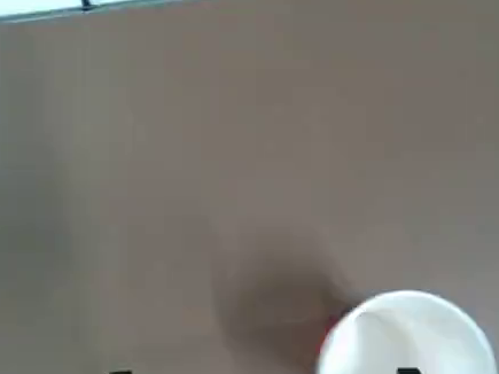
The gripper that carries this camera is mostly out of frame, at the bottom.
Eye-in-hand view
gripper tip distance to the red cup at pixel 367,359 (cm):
11.5
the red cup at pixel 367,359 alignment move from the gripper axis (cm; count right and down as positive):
5.1, 3.8
